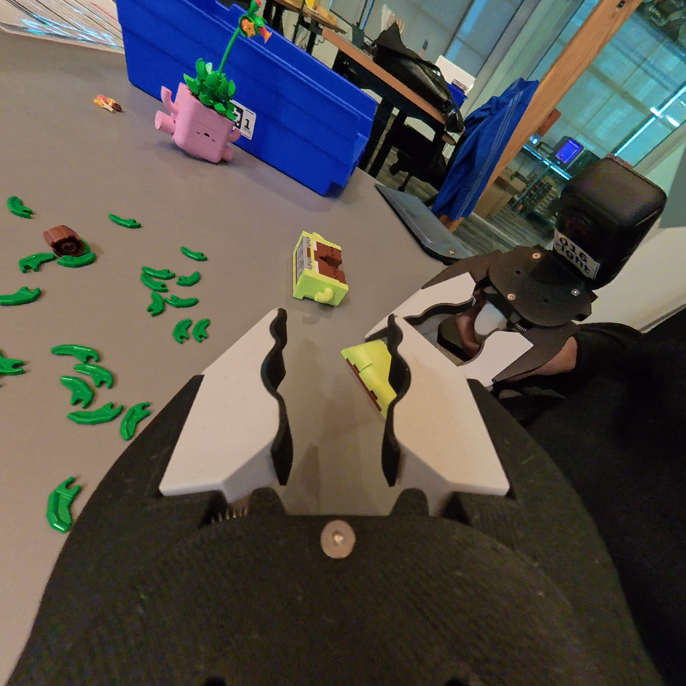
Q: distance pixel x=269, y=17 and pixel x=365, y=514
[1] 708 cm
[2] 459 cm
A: 2
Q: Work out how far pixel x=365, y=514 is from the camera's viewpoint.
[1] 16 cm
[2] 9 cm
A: 1
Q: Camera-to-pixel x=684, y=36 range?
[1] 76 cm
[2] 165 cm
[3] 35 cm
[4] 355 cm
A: 4
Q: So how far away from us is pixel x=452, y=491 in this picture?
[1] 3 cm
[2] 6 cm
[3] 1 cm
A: 2
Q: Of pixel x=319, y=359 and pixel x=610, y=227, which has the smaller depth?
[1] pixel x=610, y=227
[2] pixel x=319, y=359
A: 1
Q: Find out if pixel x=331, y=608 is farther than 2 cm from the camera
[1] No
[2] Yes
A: 2
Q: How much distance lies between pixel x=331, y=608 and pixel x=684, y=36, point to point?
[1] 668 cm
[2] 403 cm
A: 1
